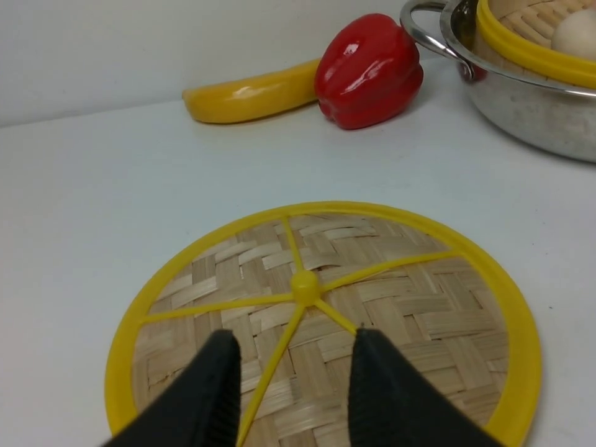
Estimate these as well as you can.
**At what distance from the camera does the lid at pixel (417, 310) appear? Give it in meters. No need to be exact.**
0.29 m or so.

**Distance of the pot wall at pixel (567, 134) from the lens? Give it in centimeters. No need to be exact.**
Looks like 38 cm.

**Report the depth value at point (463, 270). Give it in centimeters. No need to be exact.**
About 31 cm from the camera.

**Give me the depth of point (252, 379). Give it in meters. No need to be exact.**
Somewhere near 0.26 m.

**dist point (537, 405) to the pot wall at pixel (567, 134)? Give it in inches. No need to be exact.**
They're about 8 in apart.

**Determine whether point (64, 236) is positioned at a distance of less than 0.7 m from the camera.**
yes

